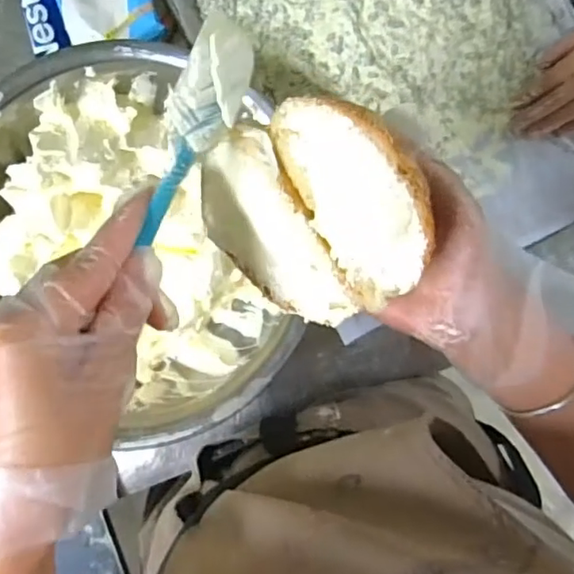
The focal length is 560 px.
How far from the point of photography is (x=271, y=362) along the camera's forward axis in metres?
0.519

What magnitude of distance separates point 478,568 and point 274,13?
567 millimetres

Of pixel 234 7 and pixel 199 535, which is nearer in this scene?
pixel 199 535

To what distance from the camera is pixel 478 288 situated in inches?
12.42

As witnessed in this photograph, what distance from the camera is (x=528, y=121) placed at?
60.4cm

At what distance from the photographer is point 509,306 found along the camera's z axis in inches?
12.81

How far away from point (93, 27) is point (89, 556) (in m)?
0.589

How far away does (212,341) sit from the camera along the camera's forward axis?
2.012 ft

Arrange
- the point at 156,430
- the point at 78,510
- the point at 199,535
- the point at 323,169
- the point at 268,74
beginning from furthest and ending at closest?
1. the point at 268,74
2. the point at 156,430
3. the point at 199,535
4. the point at 323,169
5. the point at 78,510

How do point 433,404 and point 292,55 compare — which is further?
point 292,55

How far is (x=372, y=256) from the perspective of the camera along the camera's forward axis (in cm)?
29.7

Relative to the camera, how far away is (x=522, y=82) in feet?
2.027

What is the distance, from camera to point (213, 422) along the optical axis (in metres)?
0.509

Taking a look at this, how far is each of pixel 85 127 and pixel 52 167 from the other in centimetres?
6.4

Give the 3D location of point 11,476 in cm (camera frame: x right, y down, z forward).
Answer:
(-11.0, 7.5, 22.1)

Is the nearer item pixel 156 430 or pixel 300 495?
pixel 300 495

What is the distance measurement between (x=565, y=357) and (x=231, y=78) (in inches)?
9.52

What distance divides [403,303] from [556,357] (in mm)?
90

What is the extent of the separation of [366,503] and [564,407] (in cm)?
13.0

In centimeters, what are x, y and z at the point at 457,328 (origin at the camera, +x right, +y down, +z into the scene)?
(9.5, 2.2, 32.4)

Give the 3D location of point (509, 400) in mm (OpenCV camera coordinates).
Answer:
(130, 65, 345)

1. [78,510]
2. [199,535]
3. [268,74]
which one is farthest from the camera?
[268,74]

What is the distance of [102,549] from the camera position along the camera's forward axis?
63.8 cm
